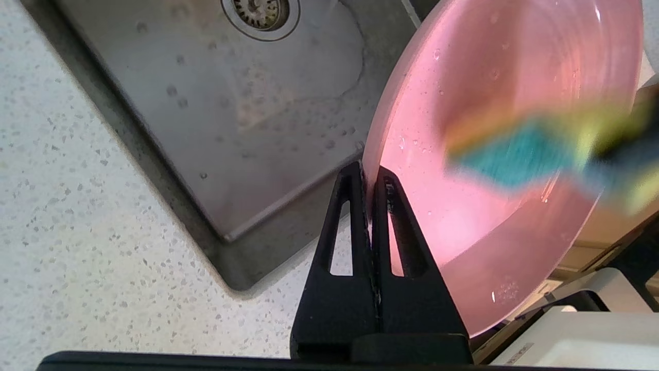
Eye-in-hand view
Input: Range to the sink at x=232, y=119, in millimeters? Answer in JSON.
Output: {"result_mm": 463}
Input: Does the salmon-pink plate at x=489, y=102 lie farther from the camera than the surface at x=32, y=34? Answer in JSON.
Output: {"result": false}
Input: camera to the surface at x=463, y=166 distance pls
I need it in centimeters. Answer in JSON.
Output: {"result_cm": 19.6}
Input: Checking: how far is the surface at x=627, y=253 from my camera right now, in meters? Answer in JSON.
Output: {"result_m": 0.428}
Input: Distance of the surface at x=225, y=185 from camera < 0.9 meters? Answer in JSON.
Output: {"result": true}
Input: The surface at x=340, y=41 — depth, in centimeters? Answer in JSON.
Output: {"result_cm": 53.6}
